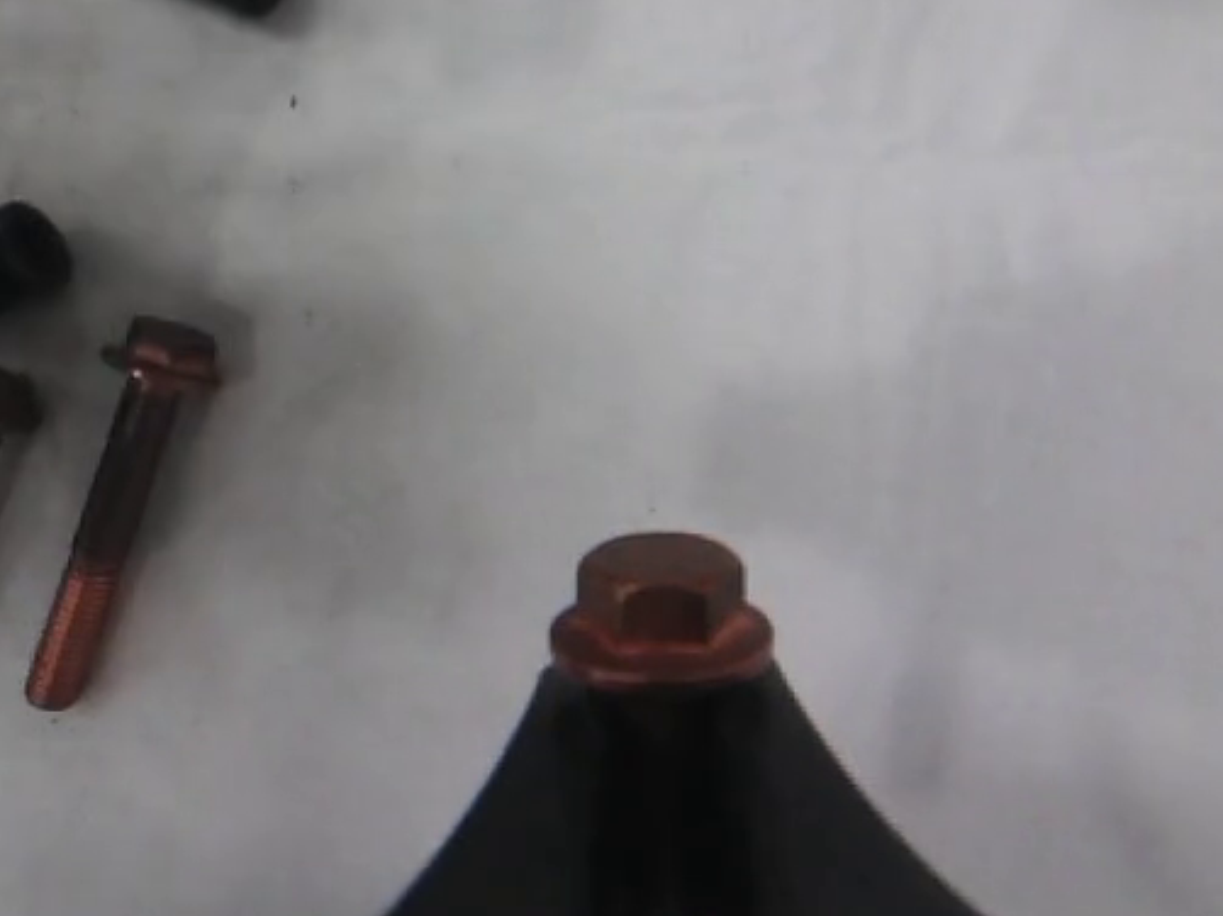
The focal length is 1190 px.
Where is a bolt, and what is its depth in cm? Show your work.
Pixel: (164, 354)
Endpoints: (26, 681), (179, 325)
Apparent size = √((179 - 26)² + (681 - 325)²) = 387 px
Physical size ≈ 6.9 cm
Depth = focal length · physical size / apparent size = 1190 · 6.9 / 387 = 21.2 cm
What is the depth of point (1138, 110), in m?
0.186
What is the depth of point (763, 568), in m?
0.198
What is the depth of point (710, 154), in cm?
19.8
